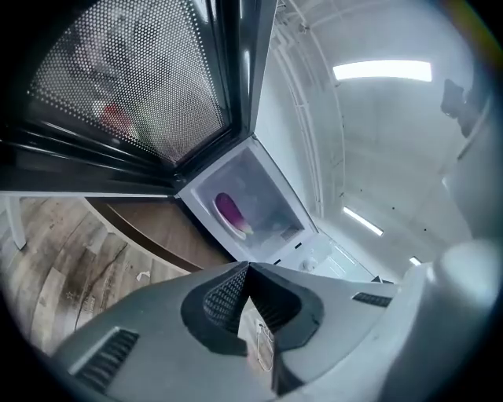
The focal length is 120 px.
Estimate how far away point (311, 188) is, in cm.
345.4
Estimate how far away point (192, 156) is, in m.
0.200
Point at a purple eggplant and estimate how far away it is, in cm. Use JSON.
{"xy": [224, 202], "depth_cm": 31.1}
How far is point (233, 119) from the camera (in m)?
0.178
